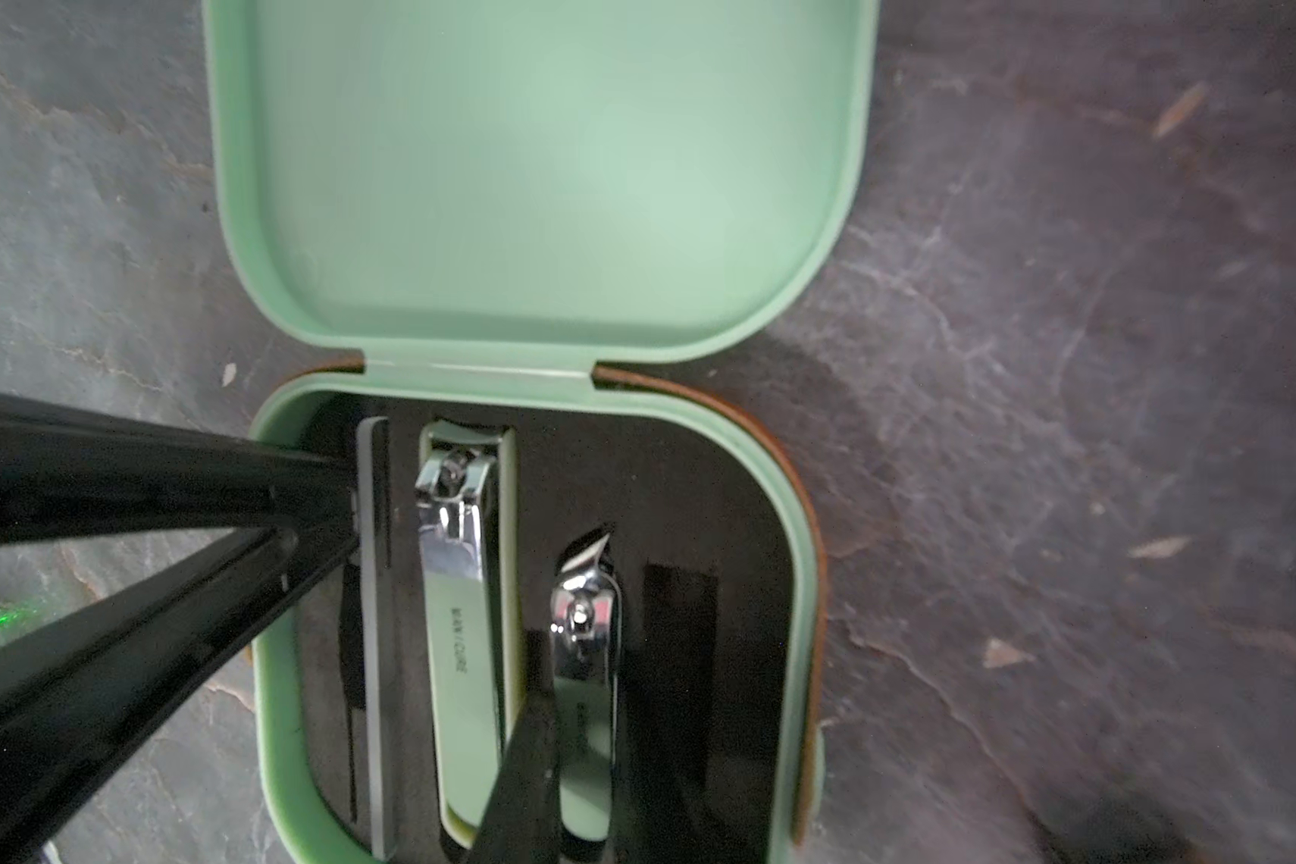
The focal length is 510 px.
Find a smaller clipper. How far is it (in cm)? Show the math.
Pixel: (584, 592)
Opposite edges: (582, 839), (587, 535)
Apparent size = √((587 − 582)² + (839 − 535)²) = 304 px
Physical size ≈ 5.6 cm
Depth = focal length × physical size ÷ apparent size = 510 × 5.6 ÷ 304 = 9.4 cm
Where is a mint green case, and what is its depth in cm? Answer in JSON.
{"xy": [524, 191], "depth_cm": 8.4}
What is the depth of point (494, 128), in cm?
8.3
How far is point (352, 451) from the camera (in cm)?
10.0
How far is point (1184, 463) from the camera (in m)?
0.07
